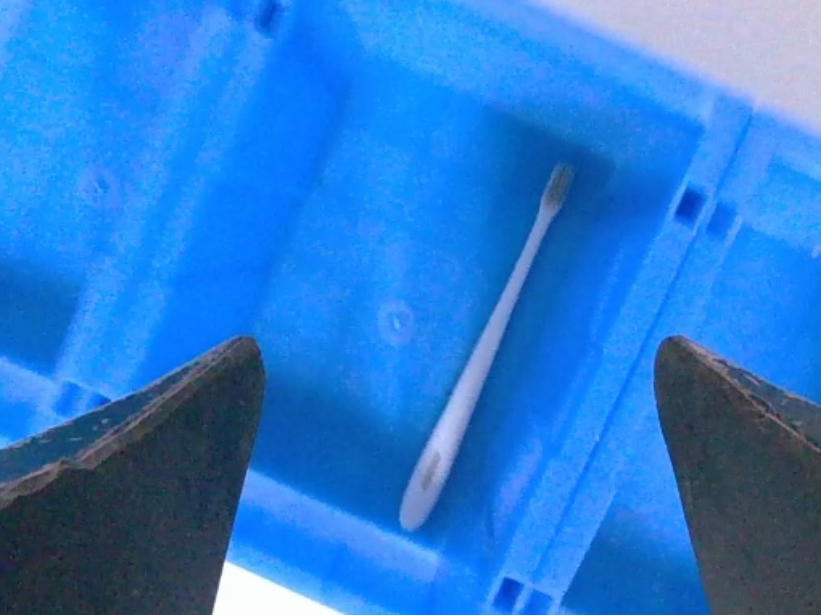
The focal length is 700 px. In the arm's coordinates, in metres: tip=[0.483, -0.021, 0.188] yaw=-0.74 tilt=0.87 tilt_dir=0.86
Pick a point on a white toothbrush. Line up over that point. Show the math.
White toothbrush: at (445, 441)
Where the gripper would land: (467, 297)
Gap right in the picture ≈ -0.010 m
Gap up in the picture ≈ -0.067 m
Picture right, in the arm's axes = (cos(yaw), sin(yaw)) = (cos(-0.74), sin(-0.74)) = (0.738, -0.674)
Picture up, in the arm's axes = (-sin(yaw), cos(yaw)) = (0.674, 0.738)
Move = gap right × picture right + gap up × picture up = -0.010 × (0.738, -0.674) + (-0.067) × (0.674, 0.738) = (-0.053, -0.043) m
Goal = tip + move = (0.483, -0.021) + (-0.053, -0.043) = (0.430, -0.064) m
Distance to move = √((-0.053)² + (-0.043)²) = 0.068 m
Lined up before moving (within 0.02 m)? 0.068 ≥ 0.02, so no
